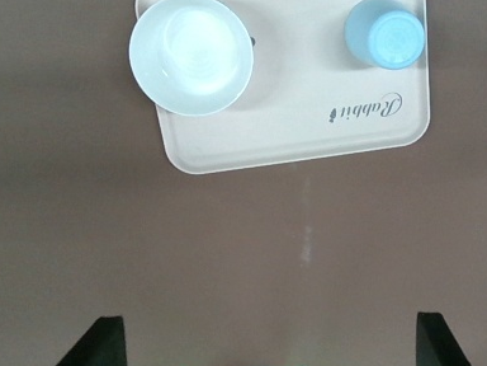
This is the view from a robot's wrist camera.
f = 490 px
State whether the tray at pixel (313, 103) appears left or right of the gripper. right
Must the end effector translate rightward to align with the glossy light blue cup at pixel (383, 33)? yes
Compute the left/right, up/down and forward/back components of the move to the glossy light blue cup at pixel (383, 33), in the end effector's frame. 8.4cm to the right, then 13.3cm up, then 31.0cm forward
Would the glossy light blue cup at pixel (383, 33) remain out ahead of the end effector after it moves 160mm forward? yes
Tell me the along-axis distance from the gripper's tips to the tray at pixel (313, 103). 40.8cm
